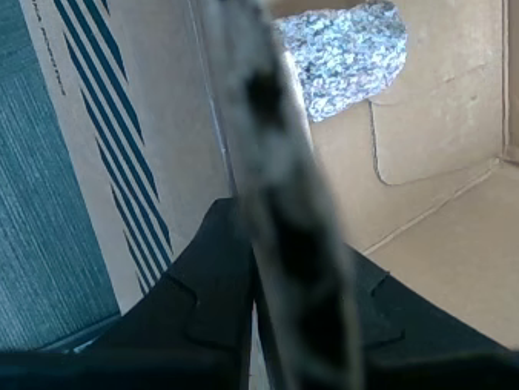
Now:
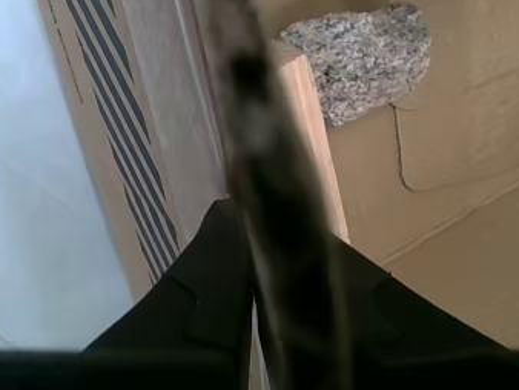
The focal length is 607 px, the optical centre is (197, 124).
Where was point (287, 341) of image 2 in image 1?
on the gripper
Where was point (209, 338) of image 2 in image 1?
on the gripper
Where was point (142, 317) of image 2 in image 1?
on the gripper
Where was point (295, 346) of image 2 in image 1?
on the gripper
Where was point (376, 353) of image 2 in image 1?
on the gripper
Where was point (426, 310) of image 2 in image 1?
on the gripper
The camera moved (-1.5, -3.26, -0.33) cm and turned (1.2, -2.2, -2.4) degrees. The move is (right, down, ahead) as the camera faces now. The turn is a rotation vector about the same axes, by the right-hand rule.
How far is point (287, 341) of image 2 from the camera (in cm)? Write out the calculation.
Same point in image 1: it moves with the camera, so can't triangulate
Depth by eye ≈ 8.1 cm
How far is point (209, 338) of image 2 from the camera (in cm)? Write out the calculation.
Same point in image 1: it moves with the camera, so can't triangulate
Depth by eye ≈ 5.9 cm
